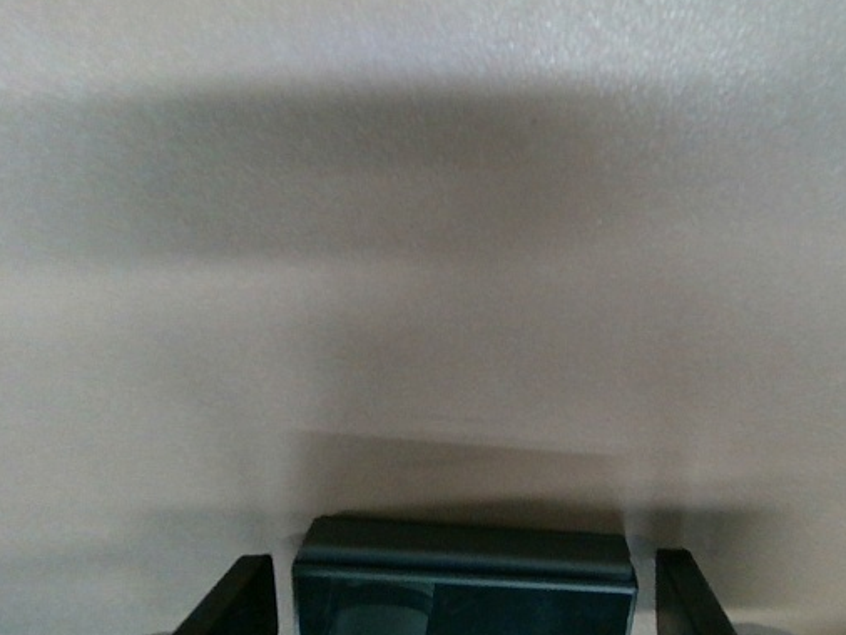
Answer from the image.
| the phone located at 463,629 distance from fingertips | 2.7 centimetres |
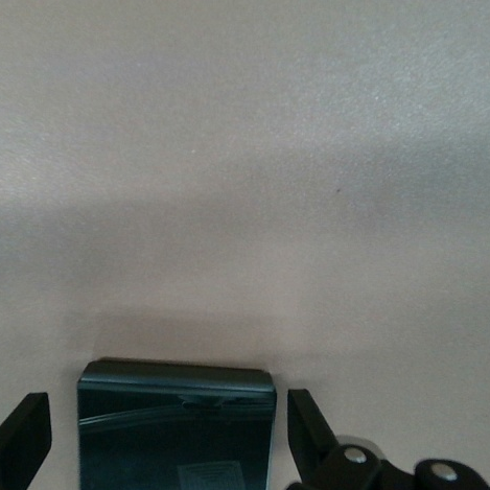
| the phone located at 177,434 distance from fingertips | 2.0 centimetres |
